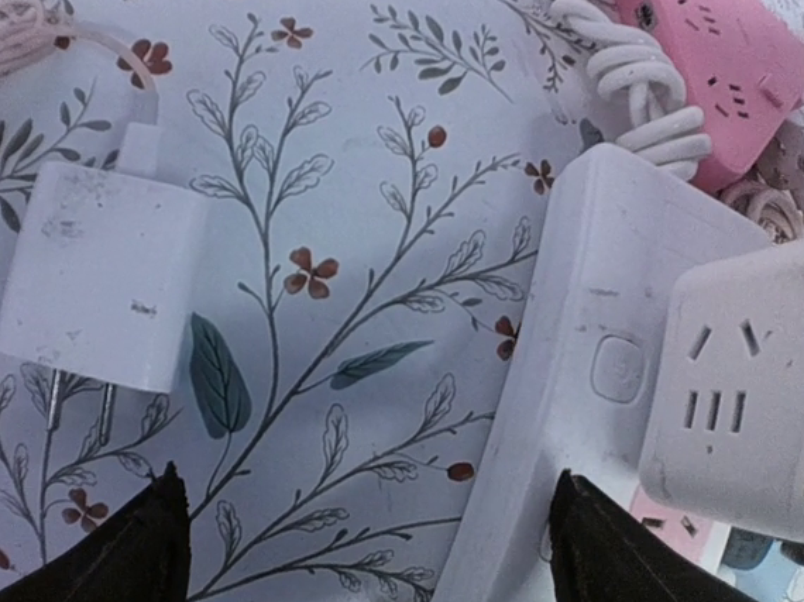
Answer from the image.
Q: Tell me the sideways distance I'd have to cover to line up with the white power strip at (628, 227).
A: Right: 68 millimetres.
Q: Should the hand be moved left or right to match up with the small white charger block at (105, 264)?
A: Left.
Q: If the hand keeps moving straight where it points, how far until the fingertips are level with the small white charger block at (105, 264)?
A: 14 millimetres.
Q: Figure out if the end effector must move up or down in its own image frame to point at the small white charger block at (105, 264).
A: Up.
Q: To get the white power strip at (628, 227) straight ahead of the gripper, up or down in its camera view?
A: Up.
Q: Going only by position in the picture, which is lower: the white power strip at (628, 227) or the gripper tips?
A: The gripper tips.
